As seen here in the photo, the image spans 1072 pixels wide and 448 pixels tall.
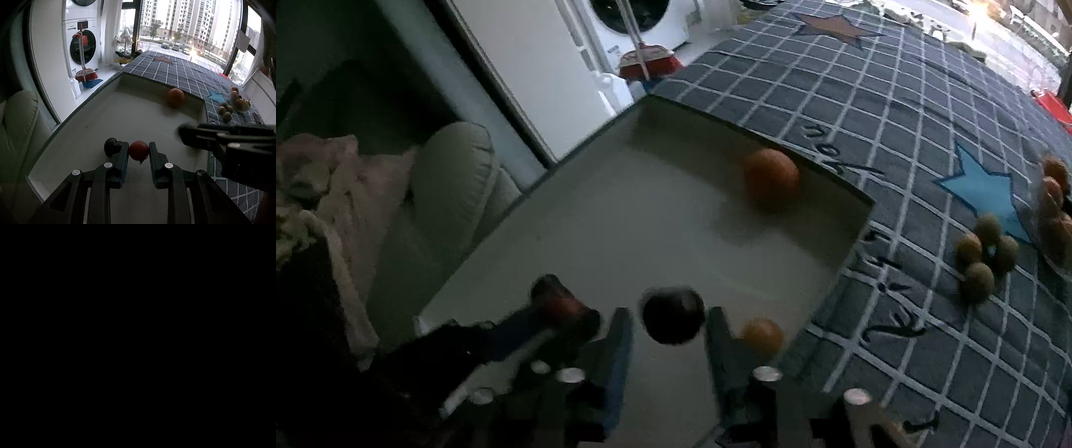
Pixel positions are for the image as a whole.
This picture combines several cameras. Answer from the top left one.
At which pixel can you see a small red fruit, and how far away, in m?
(138, 150), 0.111 m

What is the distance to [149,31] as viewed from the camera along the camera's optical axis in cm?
152.7

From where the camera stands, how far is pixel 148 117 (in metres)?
0.195

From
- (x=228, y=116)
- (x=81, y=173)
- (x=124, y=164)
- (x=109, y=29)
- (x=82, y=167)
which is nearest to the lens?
(x=81, y=173)

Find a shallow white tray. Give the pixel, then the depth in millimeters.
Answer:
[130,82], 245 millimeters

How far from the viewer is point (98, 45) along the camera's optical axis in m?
1.376

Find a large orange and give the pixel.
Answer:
(175, 97)

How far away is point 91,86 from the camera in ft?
3.801

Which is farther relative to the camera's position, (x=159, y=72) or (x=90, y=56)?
(x=90, y=56)

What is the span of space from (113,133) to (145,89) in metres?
0.131

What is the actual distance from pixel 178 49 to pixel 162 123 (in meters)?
2.207

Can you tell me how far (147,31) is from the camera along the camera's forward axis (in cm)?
152.5

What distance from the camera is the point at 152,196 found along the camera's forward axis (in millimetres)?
107

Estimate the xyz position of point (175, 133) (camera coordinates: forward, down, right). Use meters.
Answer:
(0.177, 0.028, 0.065)

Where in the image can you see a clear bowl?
(240, 103)

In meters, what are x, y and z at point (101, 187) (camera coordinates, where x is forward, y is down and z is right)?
(0.055, 0.044, -0.024)

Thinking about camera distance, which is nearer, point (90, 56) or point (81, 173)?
point (81, 173)

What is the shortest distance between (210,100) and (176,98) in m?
0.162

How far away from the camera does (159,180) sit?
69 millimetres

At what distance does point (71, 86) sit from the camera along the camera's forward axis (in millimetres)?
915

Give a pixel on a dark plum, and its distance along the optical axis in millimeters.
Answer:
[111,146], 126 millimeters

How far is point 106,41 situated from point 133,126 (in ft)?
5.879
